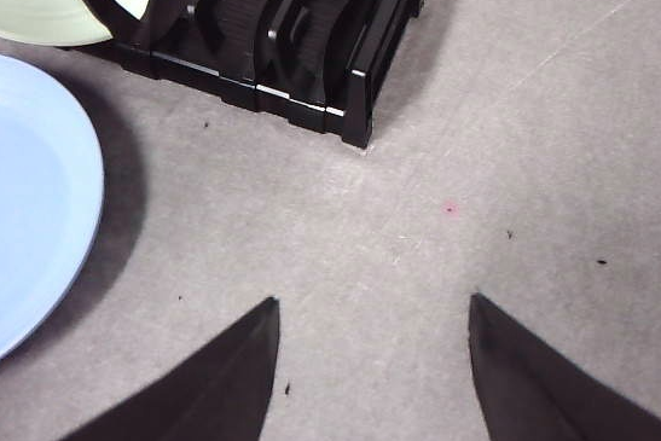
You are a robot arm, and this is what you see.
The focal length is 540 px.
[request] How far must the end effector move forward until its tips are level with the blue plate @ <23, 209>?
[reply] Roughly 184 millimeters.
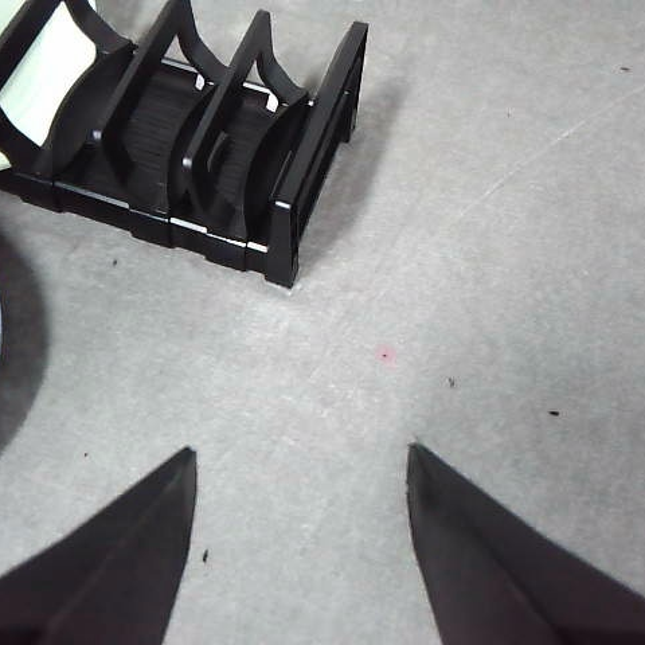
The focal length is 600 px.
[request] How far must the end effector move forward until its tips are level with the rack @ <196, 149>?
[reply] Roughly 180 millimeters.
